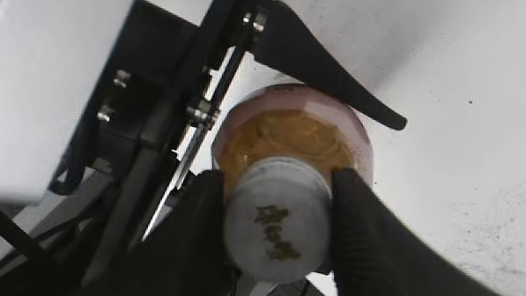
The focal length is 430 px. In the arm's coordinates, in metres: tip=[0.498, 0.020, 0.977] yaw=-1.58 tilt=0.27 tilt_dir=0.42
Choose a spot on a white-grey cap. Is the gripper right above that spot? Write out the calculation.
White-grey cap: pixel (277, 221)
Spot straight below the gripper: (280, 202)
Error right in the image ≈ 0.001 m
Error up in the image ≈ 0.001 m
Image right, in the arm's axes = (cos(yaw), sin(yaw)) = (cos(-1.58), sin(-1.58)) = (-0.009, -1.000)
Image up, in the arm's axes = (-sin(yaw), cos(yaw)) = (1.000, -0.009)
Move = error right × image right + error up × image up = 0.001 × (-0.009, -1.000) + 0.001 × (1.000, -0.009) = (0.001, -0.001) m
Goal = tip + move = (0.498, 0.020) + (0.001, -0.001) = (0.499, 0.019) m
Distance to move = √(0.001² + (-0.001)²) = 0.001 m
Lined up (within 0.02 m)? 0.001 < 0.02, so yes
